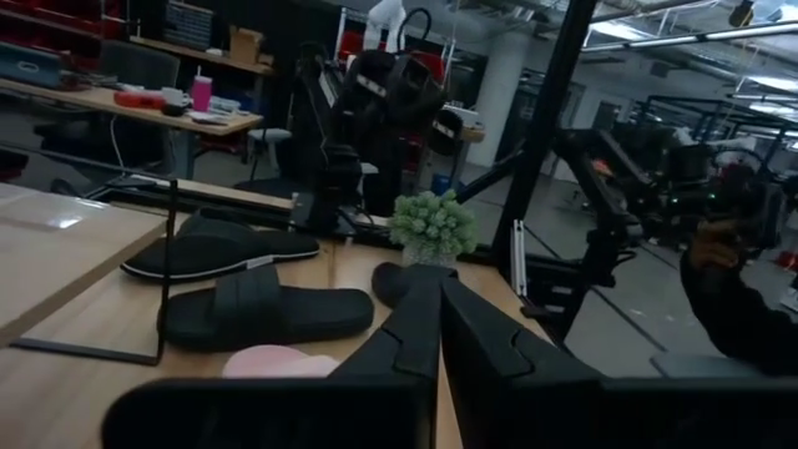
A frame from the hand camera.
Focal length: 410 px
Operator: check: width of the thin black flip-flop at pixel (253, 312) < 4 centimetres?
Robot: No.
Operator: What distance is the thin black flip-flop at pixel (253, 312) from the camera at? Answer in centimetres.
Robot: Roughly 42.1 centimetres.
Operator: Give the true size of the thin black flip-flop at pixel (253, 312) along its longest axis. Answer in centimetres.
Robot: Roughly 23.7 centimetres.
